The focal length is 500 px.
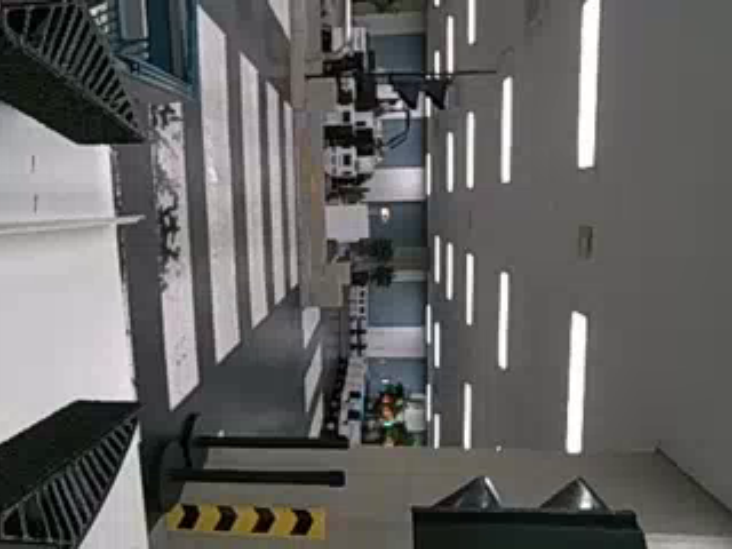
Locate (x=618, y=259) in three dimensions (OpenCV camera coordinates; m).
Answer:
(1.701, -0.102, 3.515)

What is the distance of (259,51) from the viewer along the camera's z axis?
4386mm

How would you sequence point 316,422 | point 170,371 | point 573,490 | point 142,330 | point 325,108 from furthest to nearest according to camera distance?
point 316,422, point 325,108, point 170,371, point 142,330, point 573,490

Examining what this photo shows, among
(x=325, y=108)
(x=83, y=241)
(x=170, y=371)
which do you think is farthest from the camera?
(x=325, y=108)

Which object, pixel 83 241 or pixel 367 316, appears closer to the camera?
pixel 83 241

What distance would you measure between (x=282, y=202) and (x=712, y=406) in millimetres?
4136

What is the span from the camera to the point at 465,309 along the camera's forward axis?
889.0 cm

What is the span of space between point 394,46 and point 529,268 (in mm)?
9382

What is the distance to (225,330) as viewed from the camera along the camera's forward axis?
10.978 feet

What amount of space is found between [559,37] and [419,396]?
10.315 m

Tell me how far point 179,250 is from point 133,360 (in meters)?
0.721

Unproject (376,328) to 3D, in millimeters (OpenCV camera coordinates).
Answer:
(248, 1463, 13617)

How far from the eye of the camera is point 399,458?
9.757ft

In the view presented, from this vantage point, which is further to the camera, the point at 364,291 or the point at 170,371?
the point at 364,291

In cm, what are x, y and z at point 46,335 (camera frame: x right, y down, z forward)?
(-30.6, 5.8, 44.9)

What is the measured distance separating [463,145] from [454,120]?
3.321 ft

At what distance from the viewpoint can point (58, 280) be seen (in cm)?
46.5

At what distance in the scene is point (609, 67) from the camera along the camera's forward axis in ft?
11.874

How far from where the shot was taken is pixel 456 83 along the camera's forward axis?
9.399 metres

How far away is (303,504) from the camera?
2.493 m

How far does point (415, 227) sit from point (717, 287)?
35.378ft

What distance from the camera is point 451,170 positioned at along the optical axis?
10321mm

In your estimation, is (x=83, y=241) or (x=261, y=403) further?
(x=261, y=403)
